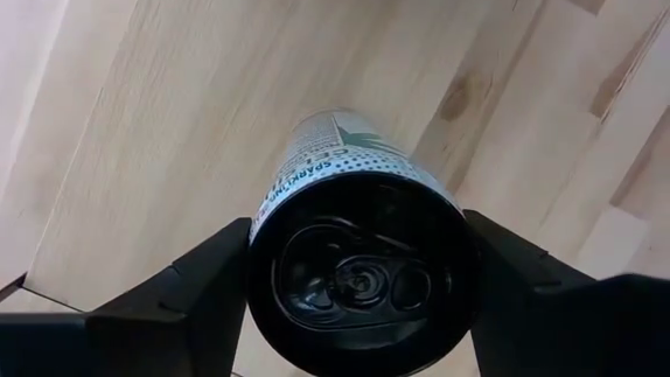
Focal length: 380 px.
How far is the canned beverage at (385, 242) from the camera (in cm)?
8.7
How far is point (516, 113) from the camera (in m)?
0.292
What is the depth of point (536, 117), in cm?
29.3
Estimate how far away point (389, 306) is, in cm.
9.3
